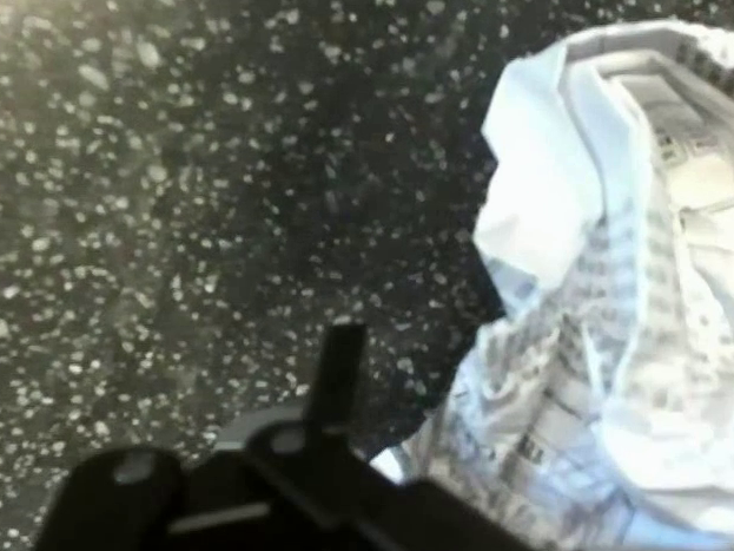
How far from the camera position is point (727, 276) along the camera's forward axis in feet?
0.409

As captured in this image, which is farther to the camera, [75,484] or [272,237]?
[272,237]

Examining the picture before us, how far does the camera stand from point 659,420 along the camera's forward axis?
11.9cm

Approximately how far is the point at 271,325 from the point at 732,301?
0.089m

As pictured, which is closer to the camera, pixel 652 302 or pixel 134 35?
pixel 652 302

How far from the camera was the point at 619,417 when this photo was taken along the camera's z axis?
0.389 ft

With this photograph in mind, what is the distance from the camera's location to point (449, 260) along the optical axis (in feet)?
0.557

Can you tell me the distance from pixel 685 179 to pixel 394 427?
0.298 ft

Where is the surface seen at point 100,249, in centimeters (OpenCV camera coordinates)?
(-4.8, -0.5, 16.3)

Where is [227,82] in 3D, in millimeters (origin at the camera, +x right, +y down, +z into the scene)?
(-23, -33, 147)

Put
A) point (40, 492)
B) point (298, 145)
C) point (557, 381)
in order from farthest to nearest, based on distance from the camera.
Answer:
point (40, 492) > point (298, 145) > point (557, 381)

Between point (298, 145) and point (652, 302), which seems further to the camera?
point (298, 145)

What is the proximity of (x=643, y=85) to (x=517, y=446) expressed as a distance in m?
0.059

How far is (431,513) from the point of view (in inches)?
3.72

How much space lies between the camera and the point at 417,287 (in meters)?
0.173

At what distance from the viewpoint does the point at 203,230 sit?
162 millimetres

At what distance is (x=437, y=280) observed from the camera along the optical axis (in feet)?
0.566

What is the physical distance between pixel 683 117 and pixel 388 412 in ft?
0.305

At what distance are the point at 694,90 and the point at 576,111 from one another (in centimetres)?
2.0

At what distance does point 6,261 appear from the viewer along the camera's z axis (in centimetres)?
16.3

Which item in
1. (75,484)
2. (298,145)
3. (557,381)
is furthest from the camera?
(298,145)

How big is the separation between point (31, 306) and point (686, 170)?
120 millimetres

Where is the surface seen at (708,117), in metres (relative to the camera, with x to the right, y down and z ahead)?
(0.052, -0.024, 0.126)
